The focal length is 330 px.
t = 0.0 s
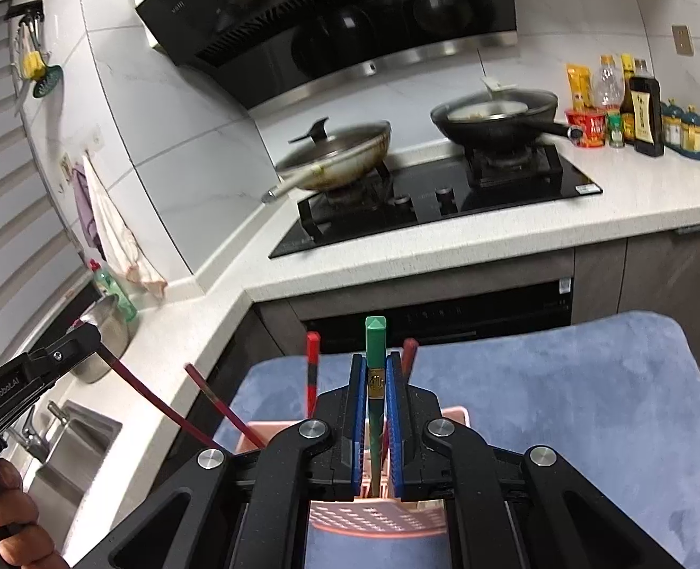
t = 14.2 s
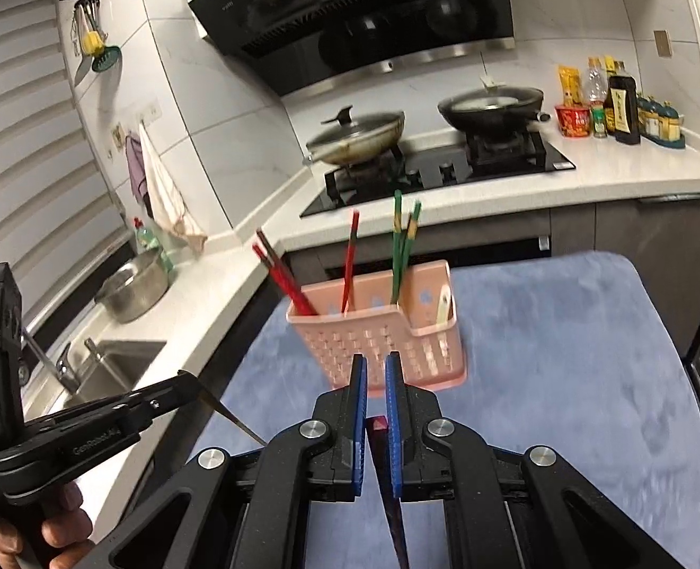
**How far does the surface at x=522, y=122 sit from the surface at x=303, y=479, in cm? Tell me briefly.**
Best guess: 92.8 cm.

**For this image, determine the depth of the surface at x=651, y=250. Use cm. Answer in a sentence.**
The depth is 57.4 cm.

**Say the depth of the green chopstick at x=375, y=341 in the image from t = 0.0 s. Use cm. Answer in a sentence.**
Its depth is about 10.9 cm.

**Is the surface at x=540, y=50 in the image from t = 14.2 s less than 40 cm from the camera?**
no

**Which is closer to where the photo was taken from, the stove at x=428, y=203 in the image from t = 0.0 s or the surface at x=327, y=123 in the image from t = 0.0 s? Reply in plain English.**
The stove at x=428, y=203 in the image from t = 0.0 s, it seems.

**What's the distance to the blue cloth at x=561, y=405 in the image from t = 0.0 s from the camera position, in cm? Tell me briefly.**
29.4 cm from the camera.

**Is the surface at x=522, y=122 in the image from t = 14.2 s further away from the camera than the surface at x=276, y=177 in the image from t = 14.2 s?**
no

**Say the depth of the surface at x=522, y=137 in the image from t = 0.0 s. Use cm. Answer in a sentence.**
The surface at x=522, y=137 in the image from t = 0.0 s sits about 58.8 cm away.

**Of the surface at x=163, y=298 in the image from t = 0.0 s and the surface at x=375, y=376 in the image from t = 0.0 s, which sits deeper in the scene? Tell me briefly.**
the surface at x=163, y=298 in the image from t = 0.0 s

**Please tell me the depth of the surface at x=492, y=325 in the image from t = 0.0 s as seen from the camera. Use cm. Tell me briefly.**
Roughly 63.2 cm.

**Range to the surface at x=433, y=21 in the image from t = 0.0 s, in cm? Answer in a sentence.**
The depth is 64.9 cm.

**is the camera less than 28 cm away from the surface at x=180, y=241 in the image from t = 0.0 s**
no

